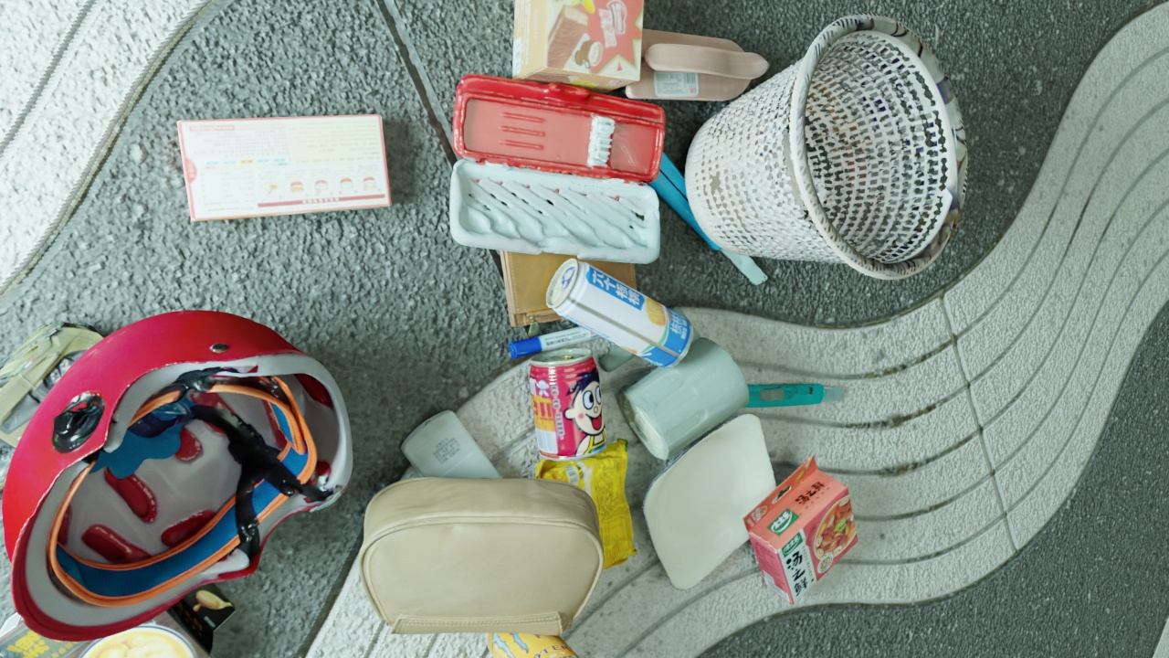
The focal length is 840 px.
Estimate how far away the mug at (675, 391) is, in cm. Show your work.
Edges: (634, 433), (734, 359)
Physical size ~ 12.4 cm
Apparent size = sqrt((734 - 634)**2 + (433 - 359)**2) = 124 px
Distance = focal length * physical size / apparent size = 840 * 12.4 / 124 = 84.0 cm
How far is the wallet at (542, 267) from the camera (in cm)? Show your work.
Edges: (505, 290), (635, 273)
Physical size ~ 12.4 cm
Apparent size = sqrt((635 - 505)**2 + (290 - 273)**2) = 131 px
Distance = focal length * physical size / apparent size = 840 * 12.4 / 131 = 79.5 cm
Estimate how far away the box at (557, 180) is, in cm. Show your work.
Edges: (453, 170), (657, 170)
Physical size ~ 18.6 cm
Apparent size = 657 - 453 = 204 px
Distance = focal length * physical size / apparent size = 840 * 18.6 / 204 = 76.6 cm
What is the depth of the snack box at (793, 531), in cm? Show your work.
Edges: (761, 571), (847, 488)
Physical size ~ 13.2 cm
Apparent size = sqrt((847 - 761)**2 + (571 - 488)**2) = 120 px
Distance = focal length * physical size / apparent size = 840 * 13.2 / 120 = 92.4 cm
